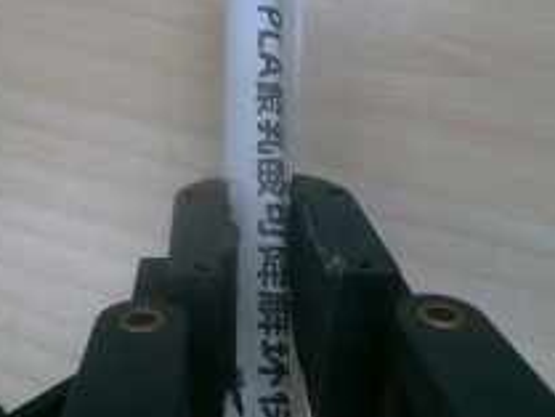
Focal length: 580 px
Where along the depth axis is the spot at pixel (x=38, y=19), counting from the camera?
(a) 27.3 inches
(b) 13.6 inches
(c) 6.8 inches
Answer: c
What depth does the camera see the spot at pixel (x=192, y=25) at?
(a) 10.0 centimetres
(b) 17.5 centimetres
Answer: b
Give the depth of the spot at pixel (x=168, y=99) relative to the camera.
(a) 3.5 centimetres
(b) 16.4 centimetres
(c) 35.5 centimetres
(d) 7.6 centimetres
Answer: b
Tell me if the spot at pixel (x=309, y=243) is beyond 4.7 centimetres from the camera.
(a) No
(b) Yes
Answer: b
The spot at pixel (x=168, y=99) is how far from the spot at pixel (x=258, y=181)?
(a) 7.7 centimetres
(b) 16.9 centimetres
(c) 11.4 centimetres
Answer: a
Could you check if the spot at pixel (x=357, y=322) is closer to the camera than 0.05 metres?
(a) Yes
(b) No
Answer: b
